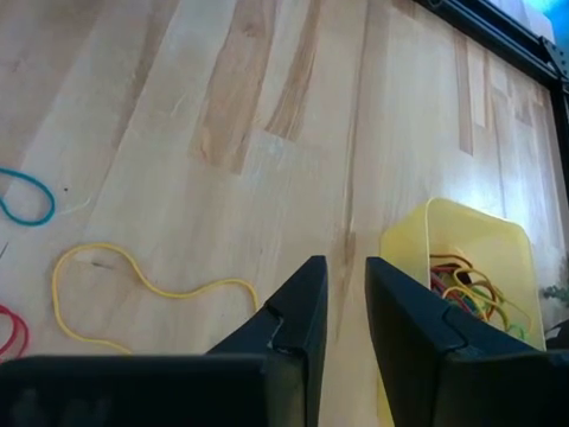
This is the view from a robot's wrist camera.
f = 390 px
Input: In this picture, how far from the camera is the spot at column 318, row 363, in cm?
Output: approx. 6.9 cm
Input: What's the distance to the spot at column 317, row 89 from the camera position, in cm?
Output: approx. 37.0 cm
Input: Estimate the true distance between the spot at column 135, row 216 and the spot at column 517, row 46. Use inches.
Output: approx. 22.6 in
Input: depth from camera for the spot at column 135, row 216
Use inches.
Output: approx. 10.5 in
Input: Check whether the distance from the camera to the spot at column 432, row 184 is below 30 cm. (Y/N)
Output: N
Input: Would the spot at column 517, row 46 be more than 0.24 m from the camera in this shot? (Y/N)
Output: Y
